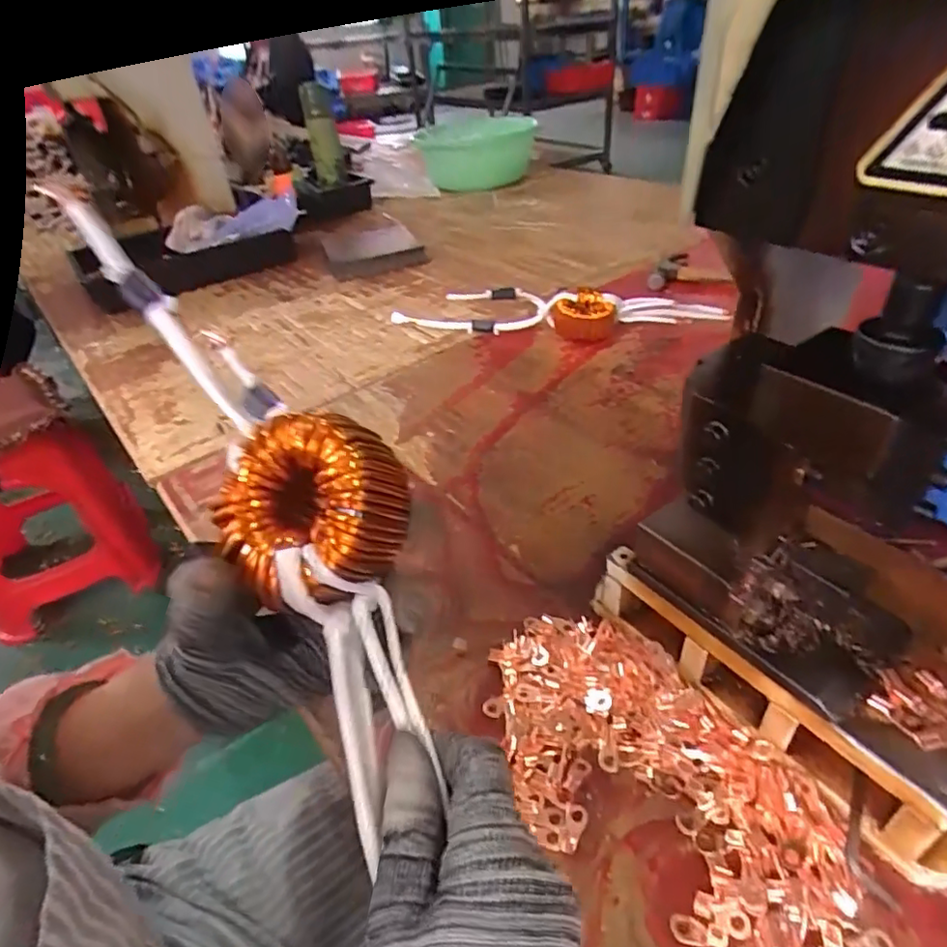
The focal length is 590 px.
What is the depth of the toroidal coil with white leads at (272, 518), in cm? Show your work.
Endpoints: (36, 185), (374, 882)
Real span ~ 34.3 cm
Span in the image = sqrt((374 - 36)**2 + (882 - 185)**2) = 775 px
Depth = focal length * real span / span in the image = 590 * 34.3 / 775 = 26.1 cm
